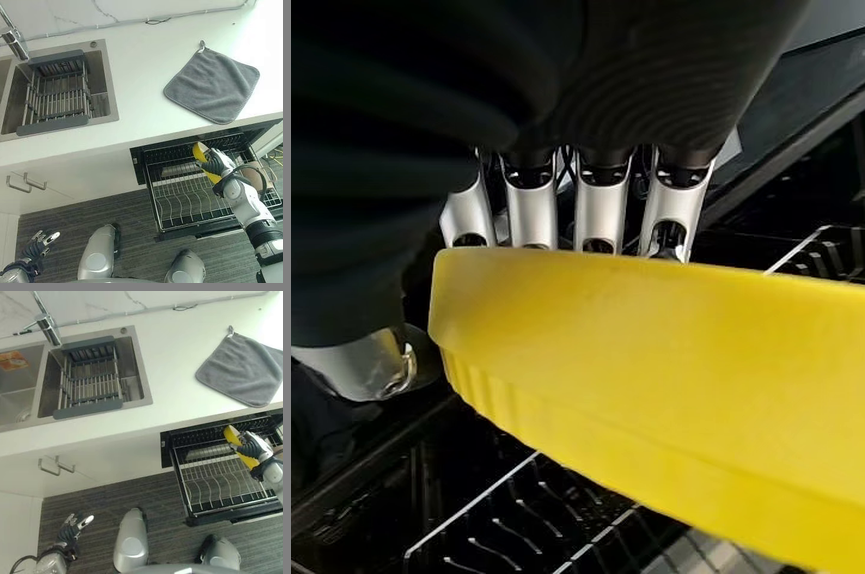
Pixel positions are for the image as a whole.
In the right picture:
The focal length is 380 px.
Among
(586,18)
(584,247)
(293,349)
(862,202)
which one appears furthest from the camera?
(862,202)

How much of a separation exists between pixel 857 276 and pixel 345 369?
1.364 feet

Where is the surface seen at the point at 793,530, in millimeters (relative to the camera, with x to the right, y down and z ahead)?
(34, 38, 59)

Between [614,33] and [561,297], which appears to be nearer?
[614,33]

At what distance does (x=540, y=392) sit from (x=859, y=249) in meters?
0.384

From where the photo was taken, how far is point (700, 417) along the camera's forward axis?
6.6 centimetres

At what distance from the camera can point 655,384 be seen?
70mm

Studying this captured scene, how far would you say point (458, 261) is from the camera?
10.2cm

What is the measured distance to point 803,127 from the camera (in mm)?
290

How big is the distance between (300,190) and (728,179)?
275 mm

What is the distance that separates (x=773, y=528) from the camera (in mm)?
60

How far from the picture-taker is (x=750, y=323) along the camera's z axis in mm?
65

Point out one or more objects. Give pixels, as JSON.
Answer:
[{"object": "plate", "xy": [713, 383]}]

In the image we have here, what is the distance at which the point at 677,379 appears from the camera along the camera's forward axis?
0.225 feet

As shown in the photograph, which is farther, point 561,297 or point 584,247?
point 584,247

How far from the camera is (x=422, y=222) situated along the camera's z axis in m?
0.063

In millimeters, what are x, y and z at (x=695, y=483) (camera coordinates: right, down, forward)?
(21, 35, 66)

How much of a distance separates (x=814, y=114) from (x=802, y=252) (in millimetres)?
112
